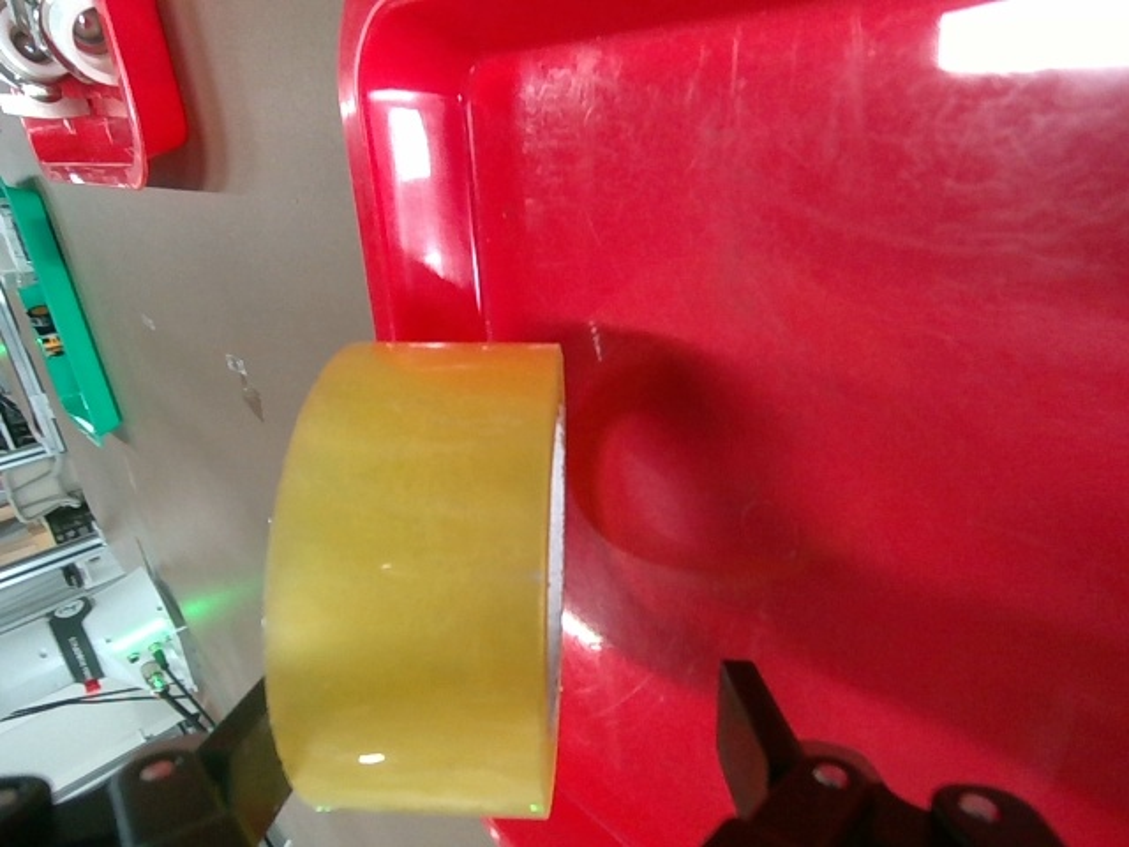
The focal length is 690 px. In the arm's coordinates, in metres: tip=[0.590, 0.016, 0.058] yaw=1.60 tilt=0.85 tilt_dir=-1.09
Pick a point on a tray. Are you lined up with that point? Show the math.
Tray: at (794, 263)
Going straight down, the gripper lands at: (671, 567)
Gap right in the image ≈ 0.027 m
Gap up in the image ≈ 0.093 m
Image right, in the arm's axes = (cos(yaw), sin(yaw)) = (cos(1.60), sin(1.60)) = (-0.029, 1.000)
Image up, in the arm's axes = (-sin(yaw), cos(yaw)) = (-1.000, -0.029)
Move = gap right · image right + gap up · image up = 0.027 · (-0.029, 1.000) + 0.093 · (-1.000, -0.029) = (-0.094, 0.024) m
New position = tip + move = (0.590, 0.016) + (-0.094, 0.024) = (0.496, 0.040) m
Distance to move = √((-0.094)² + 0.024²) = 0.097 m
Lined up (within 0.02 m)? 0.097 ≥ 0.02, so no
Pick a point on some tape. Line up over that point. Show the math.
Tape: at (424, 565)
Going straight down, the gripper lands at: (671, 567)
Gap right in the image ≈ 0.011 m, ignoring height (the point only appears left of the landing spot because of the viewpoint)
Gap up in the image ≈ 0.054 m
Image right, in the arm's axes = (cos(yaw), sin(yaw)) = (cos(1.60), sin(1.60)) = (-0.029, 1.000)
Image up, in the arm's axes = (-sin(yaw), cos(yaw)) = (-1.000, -0.029)
Move = gap right · image right + gap up · image up = 0.011 · (-0.029, 1.000) + 0.054 · (-1.000, -0.029) = (-0.054, 0.009) m
New position = tip + move = (0.590, 0.016) + (-0.054, 0.009) = (0.536, 0.025) m
Distance to move = √((-0.054)² + 0.009²) = 0.055 m
Lined up before the move (within 0.02 m)? 0.055 ≥ 0.02, so no
